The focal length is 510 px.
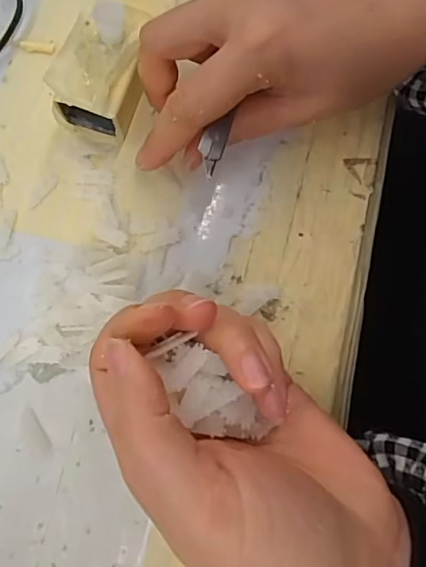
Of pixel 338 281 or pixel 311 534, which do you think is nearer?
pixel 311 534

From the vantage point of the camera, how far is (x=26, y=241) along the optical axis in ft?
0.78

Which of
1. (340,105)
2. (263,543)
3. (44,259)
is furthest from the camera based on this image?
(44,259)

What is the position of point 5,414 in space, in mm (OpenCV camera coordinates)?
(-90, 54, 231)

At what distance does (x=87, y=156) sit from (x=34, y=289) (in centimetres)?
6.8

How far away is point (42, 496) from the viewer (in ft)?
0.76

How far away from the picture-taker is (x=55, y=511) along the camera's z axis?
23.0 cm

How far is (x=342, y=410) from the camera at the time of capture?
9.66 inches

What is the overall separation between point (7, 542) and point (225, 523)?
4.64 inches

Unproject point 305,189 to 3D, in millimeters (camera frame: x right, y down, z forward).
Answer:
(45, -48, 251)

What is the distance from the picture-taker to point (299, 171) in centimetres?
25.1

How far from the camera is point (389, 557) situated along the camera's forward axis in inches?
7.33

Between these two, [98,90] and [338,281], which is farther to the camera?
[338,281]

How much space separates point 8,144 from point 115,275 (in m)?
0.09

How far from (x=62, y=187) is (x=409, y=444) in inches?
7.31

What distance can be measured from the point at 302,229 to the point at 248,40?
0.326 ft

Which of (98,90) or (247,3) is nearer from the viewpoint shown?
(247,3)

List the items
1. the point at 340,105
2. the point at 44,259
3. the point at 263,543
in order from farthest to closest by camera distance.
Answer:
the point at 44,259, the point at 340,105, the point at 263,543

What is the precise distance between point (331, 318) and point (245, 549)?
0.370 ft

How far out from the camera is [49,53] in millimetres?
248

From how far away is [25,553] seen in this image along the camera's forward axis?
228 mm

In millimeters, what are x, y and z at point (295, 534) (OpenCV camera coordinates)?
(22, 68, 162)

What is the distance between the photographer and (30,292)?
0.23m
